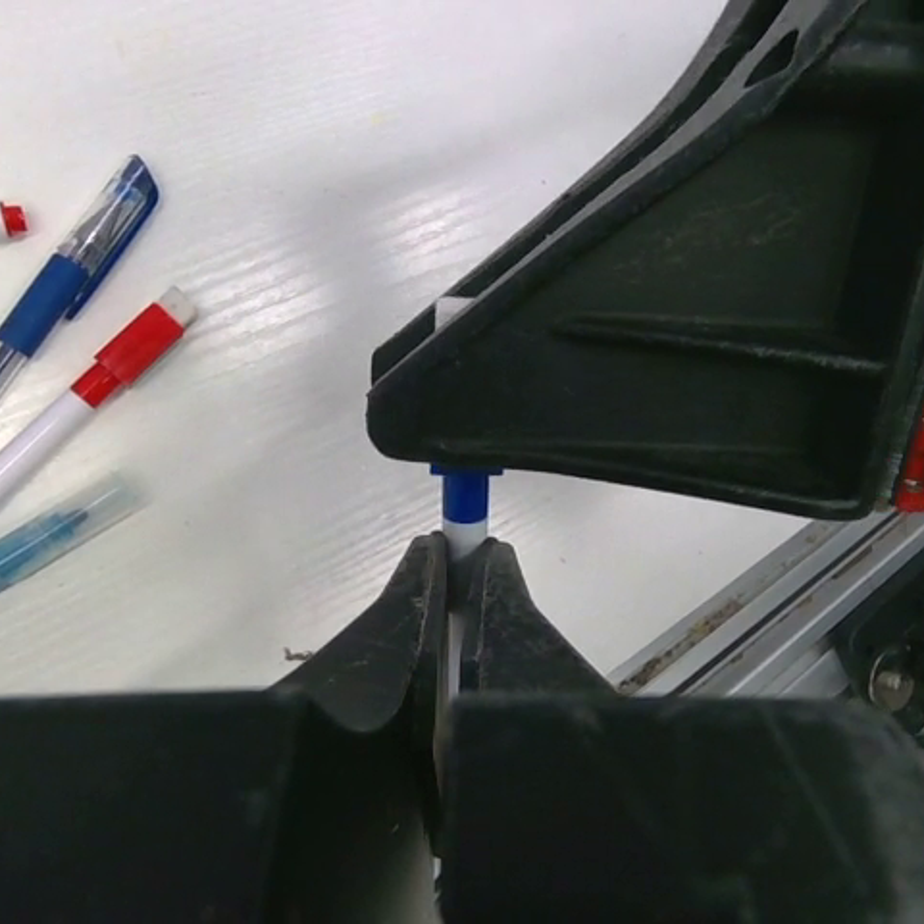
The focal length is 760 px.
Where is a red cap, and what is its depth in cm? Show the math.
Location: (158, 326)
Edges: (85, 400), (185, 299)
Apparent span = √((185 − 85)² + (400 − 299)²) = 142 px
Actual span ≈ 4.1 cm
Distance from the camera = focal length × actual span ÷ apparent span = 760 × 4.1 ÷ 142 = 21.9 cm
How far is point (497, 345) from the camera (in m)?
0.116
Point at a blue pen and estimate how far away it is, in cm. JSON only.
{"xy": [52, 534], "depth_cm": 20.5}
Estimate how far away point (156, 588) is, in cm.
22.3
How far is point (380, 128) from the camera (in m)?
0.254
